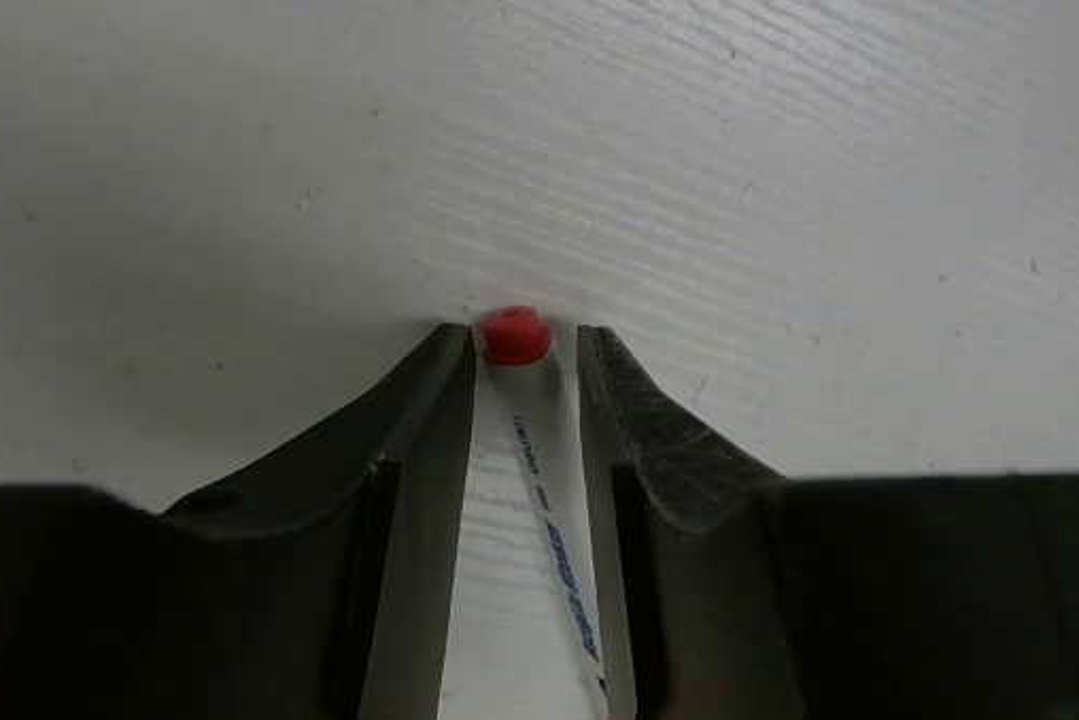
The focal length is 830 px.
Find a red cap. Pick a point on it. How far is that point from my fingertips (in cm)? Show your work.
Where the fingertips would meet: at (521, 340), depth ≈ 14.9 cm
Red cap: at (517, 334), depth ≈ 15.2 cm
Ahead = object depth - fingertip depth = 15.2 - 14.9 = 0.3 cm
Right of the fingertips ≈ -0.1 cm
Down from the fingertips ≈ -0.1 cm
Straight-line distance = √(ahead² + right² + down²) = √(0.3² + (-0.1)² + (-0.1)²) = 0.3 cm
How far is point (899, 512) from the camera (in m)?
0.03
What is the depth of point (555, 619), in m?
0.17
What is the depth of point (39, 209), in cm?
13.4
